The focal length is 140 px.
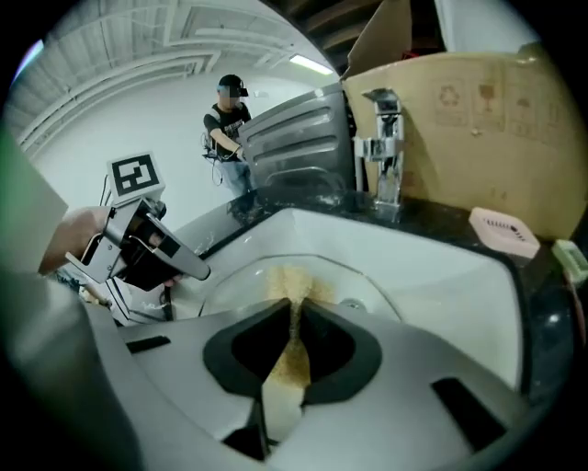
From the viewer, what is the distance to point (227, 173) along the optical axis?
1493mm

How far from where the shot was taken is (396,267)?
208 mm

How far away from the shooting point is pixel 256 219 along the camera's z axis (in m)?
0.30

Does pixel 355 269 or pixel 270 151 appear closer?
pixel 355 269

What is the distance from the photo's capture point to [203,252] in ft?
0.74

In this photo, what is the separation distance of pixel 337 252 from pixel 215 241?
0.835 feet

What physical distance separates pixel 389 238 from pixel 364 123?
0.22 m

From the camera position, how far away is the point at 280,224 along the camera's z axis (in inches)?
13.21

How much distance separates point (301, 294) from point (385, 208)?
208mm

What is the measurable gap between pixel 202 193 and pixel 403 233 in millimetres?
2158

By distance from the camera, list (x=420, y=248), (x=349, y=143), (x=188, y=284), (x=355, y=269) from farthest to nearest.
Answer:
(x=349, y=143)
(x=355, y=269)
(x=188, y=284)
(x=420, y=248)

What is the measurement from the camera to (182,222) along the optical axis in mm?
1581

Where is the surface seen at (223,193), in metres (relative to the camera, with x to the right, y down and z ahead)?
(-1.066, -0.587, 1.866)

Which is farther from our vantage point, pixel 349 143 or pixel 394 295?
pixel 349 143

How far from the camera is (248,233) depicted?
11.34 inches

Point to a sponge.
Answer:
[287, 373]

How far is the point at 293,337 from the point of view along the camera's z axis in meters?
0.10

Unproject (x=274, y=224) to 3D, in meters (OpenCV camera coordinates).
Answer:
(-0.052, -0.021, 0.326)
